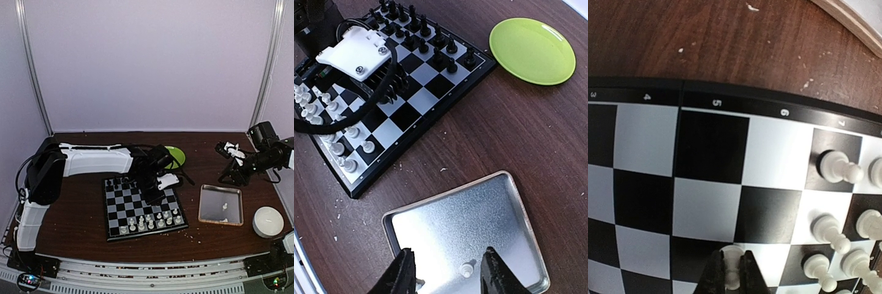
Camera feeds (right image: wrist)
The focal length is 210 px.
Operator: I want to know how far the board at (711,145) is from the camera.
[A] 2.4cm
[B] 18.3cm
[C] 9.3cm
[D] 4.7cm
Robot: [C] 9.3cm
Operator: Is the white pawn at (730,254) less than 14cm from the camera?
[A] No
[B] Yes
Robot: [B] Yes
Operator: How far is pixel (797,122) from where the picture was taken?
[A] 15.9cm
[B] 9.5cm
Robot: [B] 9.5cm
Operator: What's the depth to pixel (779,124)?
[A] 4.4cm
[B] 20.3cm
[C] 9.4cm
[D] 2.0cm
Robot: [C] 9.4cm
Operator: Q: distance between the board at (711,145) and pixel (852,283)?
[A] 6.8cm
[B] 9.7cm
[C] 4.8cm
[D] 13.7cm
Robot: [D] 13.7cm
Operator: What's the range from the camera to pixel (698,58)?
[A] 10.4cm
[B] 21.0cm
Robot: [A] 10.4cm
